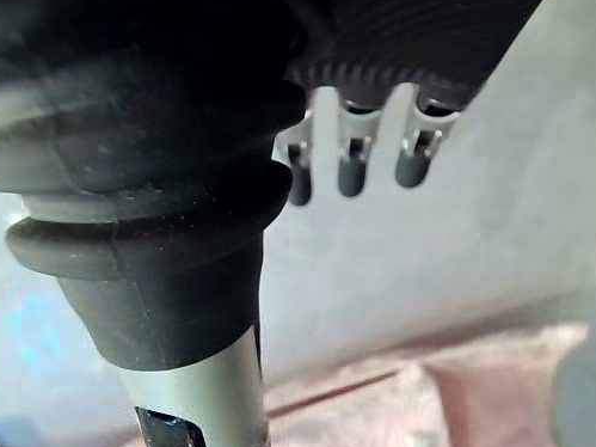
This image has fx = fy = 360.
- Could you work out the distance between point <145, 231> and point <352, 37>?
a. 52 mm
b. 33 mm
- a. 52 mm
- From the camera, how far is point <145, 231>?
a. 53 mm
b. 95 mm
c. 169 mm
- a. 53 mm
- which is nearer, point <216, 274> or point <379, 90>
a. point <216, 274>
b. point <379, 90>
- a. point <216, 274>
